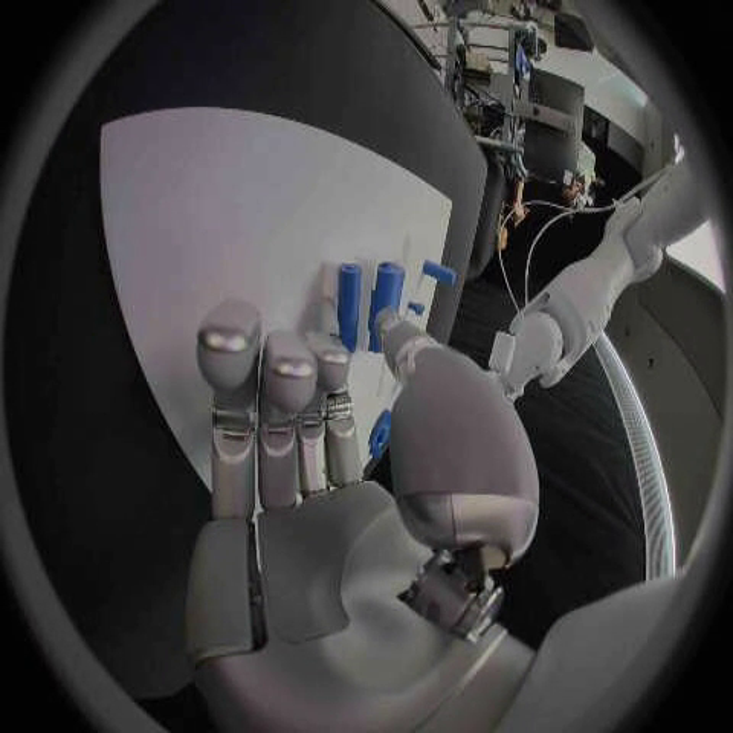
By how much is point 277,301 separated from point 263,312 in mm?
10

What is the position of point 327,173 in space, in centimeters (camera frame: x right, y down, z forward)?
(-2.0, -9.4, 10.4)

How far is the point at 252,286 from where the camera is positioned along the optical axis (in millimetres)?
100

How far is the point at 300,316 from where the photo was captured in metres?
0.133

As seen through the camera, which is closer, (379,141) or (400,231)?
(379,141)

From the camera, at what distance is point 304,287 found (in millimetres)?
127

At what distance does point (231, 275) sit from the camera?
8.8 centimetres

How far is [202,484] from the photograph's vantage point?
0.112m

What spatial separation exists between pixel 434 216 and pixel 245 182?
0.777 feet

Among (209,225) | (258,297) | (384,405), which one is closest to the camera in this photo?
(209,225)

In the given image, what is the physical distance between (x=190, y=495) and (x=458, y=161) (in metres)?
0.462

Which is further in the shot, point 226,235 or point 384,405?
point 384,405

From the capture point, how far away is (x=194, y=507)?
112mm

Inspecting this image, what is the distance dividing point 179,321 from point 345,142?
0.128 meters

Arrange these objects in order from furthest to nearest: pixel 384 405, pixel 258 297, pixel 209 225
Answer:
1. pixel 384 405
2. pixel 258 297
3. pixel 209 225

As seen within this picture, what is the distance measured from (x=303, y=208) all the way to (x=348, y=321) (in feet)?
0.234

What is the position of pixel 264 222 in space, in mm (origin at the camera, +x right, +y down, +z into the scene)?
(-49, -60, 90)

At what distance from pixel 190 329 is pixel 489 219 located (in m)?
1.536

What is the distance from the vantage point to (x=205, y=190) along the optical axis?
0.201 feet

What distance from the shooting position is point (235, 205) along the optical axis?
7.5 cm

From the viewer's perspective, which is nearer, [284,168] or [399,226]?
[284,168]

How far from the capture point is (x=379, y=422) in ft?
1.077

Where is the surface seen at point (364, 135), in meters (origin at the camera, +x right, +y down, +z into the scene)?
(0.003, -0.130, 0.109)
